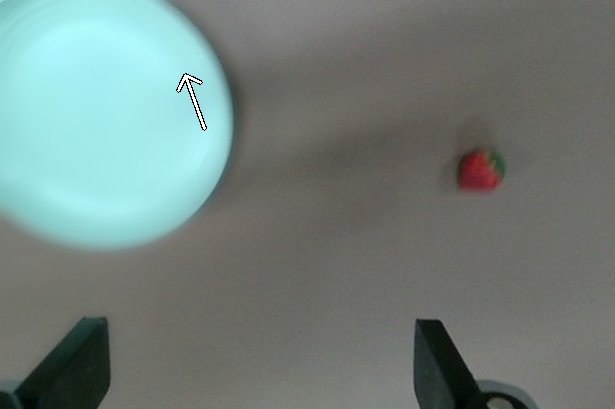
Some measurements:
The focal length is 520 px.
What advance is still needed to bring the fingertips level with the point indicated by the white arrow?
21.7 cm.
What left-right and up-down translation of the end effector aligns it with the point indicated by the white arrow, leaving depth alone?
Left: 7.0 cm, then up: 8.6 cm.
